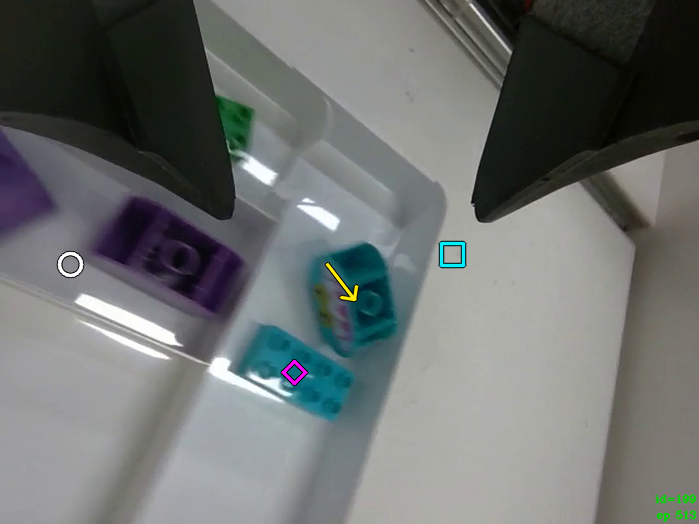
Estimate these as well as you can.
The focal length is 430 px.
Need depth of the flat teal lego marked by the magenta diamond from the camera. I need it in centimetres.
23.8 centimetres
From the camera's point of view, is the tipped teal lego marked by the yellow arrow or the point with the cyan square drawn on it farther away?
the point with the cyan square drawn on it
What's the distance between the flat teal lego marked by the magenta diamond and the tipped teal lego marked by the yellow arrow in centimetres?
5.3 centimetres
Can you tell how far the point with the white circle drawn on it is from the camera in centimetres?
19.8 centimetres
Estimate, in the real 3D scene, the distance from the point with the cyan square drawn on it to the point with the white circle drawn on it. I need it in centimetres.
26.5 centimetres
